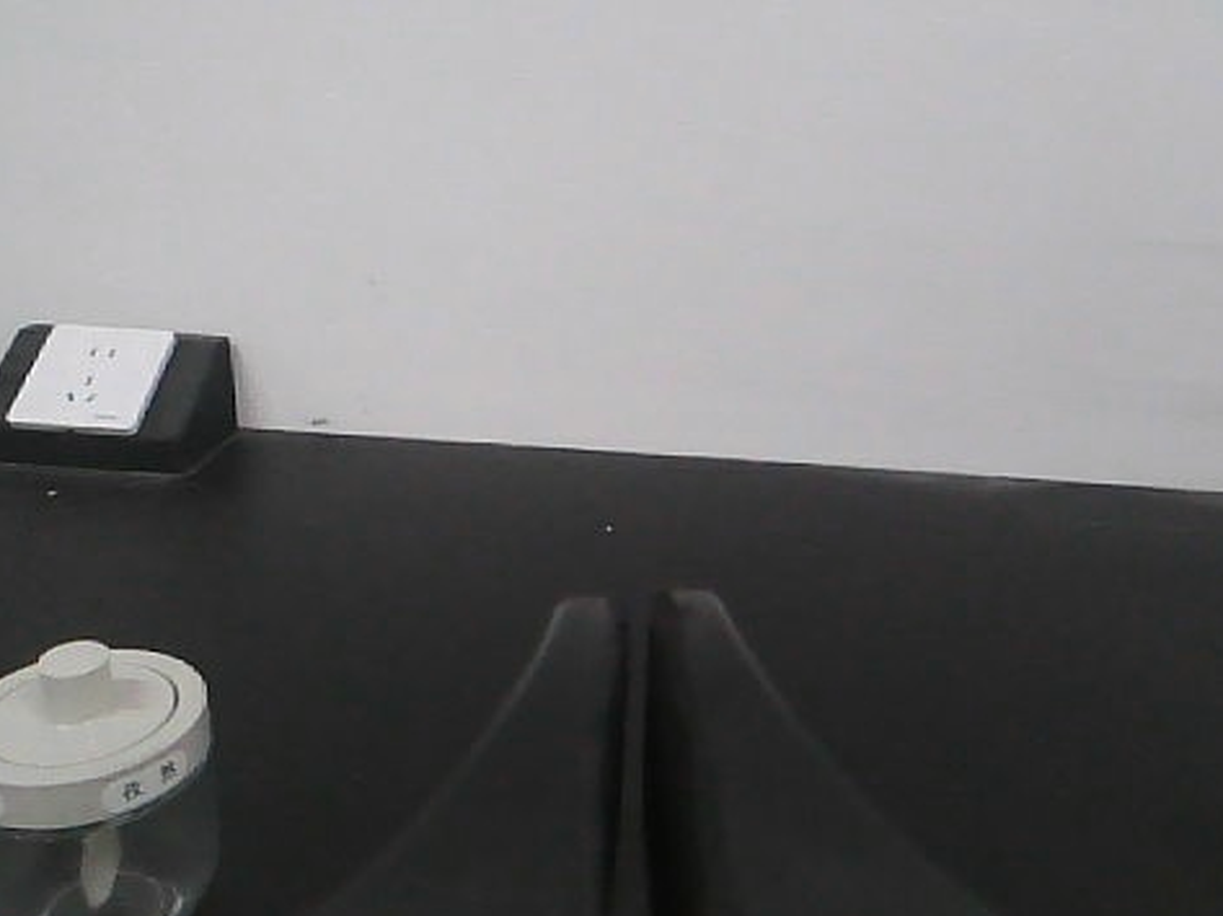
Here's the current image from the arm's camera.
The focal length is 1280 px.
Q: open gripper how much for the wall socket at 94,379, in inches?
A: Close to 3.4 in.
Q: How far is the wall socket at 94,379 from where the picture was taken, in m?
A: About 0.849 m.
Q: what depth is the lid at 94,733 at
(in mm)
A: The depth is 411 mm.
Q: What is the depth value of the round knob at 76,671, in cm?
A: Looks like 41.4 cm.
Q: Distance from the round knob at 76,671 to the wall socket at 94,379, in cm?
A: roughly 47.9 cm
